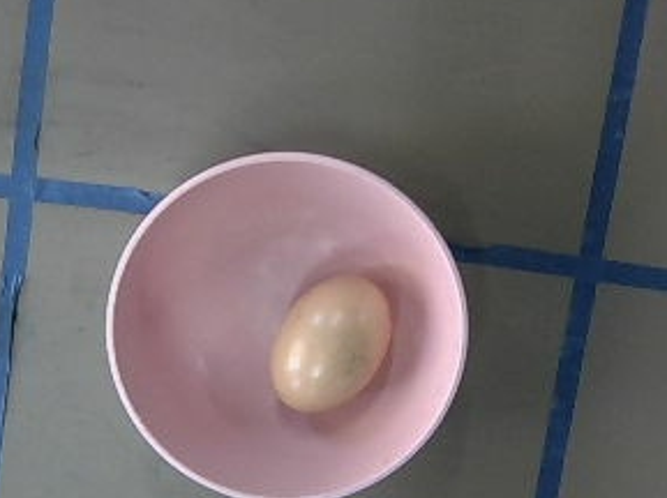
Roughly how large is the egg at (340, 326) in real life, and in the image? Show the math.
Real span ~ 5.7 cm
Edge pixels: (299, 409), (364, 279)
Span in pixels = sqrt((364 - 299)**2 + (409 - 279)**2) = 145 px
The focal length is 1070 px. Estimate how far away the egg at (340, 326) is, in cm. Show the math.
Distance = focal length * real span / span in pixels = 1070 * 5.7 / 145 = 42.1 cm
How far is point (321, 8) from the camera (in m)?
0.438
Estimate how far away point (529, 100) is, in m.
0.442
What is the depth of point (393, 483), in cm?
46.1
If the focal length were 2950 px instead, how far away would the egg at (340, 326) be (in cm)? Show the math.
Distance = focal length * real span / span in pixels = 2950 * 5.7 / 145 = 116.0 cm
